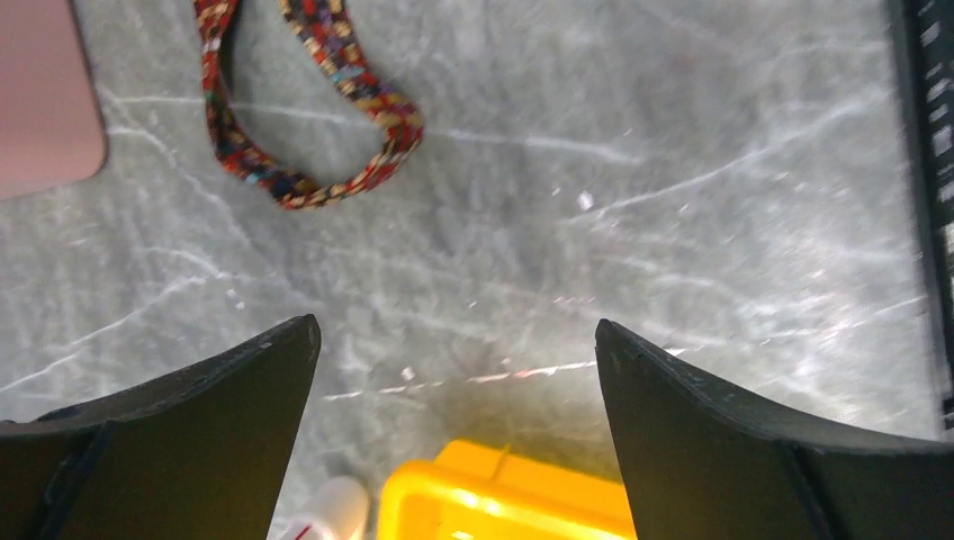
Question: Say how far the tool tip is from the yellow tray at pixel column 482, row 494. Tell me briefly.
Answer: Distance from the fingertips to the yellow tray: 108 mm.

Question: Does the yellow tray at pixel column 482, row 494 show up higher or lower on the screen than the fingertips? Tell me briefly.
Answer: In the camera image, the yellow tray at pixel column 482, row 494 appears lower than the fingertips.

